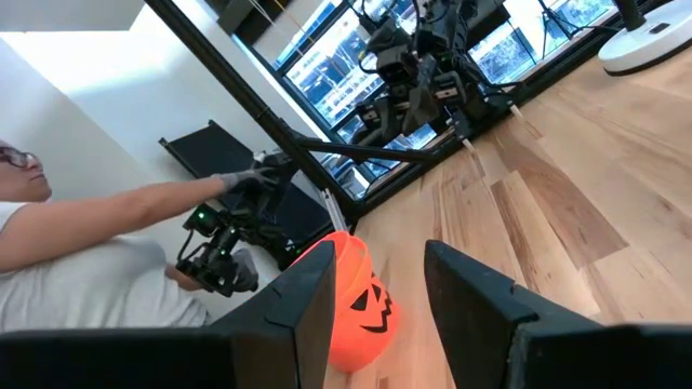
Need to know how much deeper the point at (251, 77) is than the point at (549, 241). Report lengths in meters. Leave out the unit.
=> 2.914
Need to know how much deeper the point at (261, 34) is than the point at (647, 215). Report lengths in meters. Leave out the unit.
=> 3.025
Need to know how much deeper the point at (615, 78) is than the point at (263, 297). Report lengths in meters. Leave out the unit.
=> 0.437
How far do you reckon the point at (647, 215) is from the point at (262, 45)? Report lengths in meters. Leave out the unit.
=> 3.571
